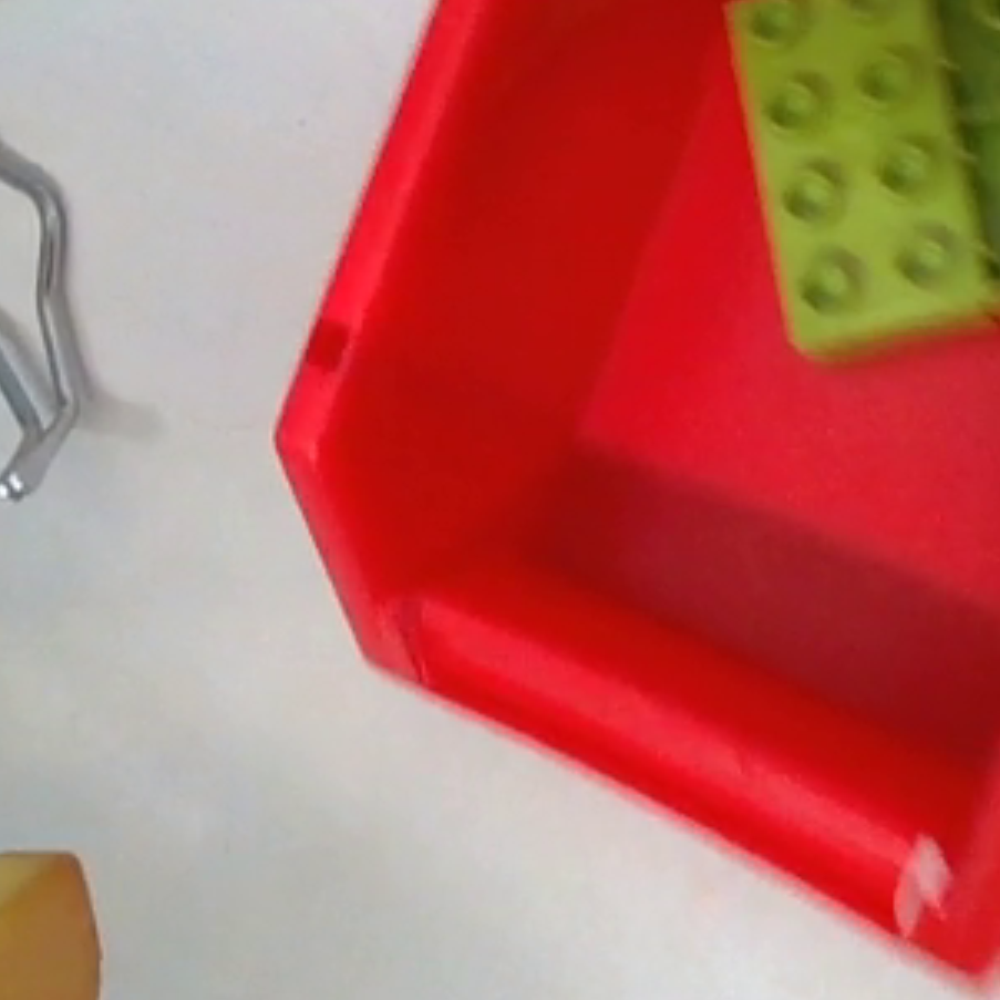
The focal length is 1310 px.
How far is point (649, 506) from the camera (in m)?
0.251
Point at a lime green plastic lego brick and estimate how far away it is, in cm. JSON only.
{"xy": [875, 224], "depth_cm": 21.7}
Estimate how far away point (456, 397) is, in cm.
21.6
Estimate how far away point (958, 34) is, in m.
0.215
